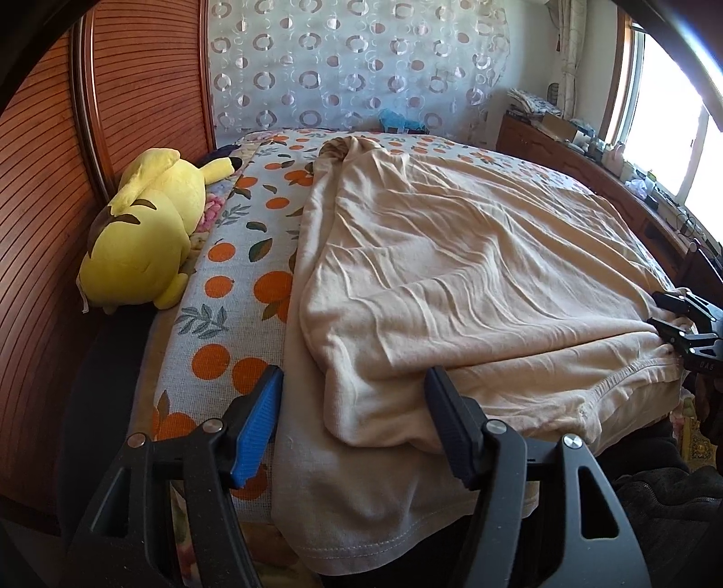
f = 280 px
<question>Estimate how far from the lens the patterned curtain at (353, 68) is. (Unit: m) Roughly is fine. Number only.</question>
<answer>1.40</answer>
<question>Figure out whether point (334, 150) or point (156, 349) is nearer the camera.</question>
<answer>point (334, 150)</answer>
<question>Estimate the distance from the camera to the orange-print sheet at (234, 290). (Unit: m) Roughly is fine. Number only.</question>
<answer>0.15</answer>
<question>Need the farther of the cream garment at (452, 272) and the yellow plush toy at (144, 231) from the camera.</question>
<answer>yellow plush toy</answer>
